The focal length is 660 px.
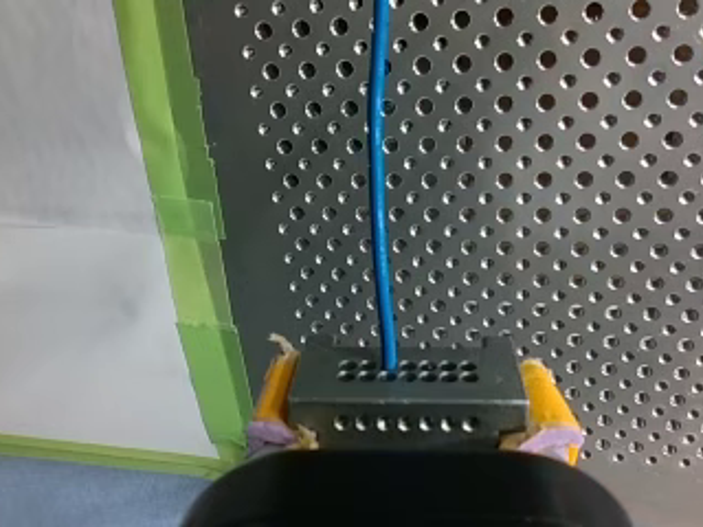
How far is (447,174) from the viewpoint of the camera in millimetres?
342

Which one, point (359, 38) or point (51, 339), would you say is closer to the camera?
point (359, 38)

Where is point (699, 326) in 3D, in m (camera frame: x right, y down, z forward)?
(0.186, 0.033, 0.341)

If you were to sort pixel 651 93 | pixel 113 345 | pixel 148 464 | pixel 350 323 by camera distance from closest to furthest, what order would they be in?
pixel 651 93
pixel 350 323
pixel 113 345
pixel 148 464

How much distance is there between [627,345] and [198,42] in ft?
0.919

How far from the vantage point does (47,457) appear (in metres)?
0.540

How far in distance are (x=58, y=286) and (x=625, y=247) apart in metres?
0.360

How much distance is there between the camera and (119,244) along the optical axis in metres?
0.426

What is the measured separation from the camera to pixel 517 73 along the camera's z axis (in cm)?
30.8

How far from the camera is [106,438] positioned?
1.718 ft

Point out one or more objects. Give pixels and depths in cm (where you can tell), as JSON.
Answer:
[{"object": "perforated desk", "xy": [644, 220], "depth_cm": 32.3}, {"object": "blue cable", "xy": [381, 165]}, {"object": "black connector", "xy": [405, 380]}]

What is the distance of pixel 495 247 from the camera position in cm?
35.4

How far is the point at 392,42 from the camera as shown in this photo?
31.8 cm

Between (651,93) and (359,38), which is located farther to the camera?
(359,38)

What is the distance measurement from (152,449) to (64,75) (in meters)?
0.279

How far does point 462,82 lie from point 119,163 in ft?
0.672

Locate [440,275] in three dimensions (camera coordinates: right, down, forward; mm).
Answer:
(51, 7, 377)

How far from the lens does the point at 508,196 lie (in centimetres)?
33.8
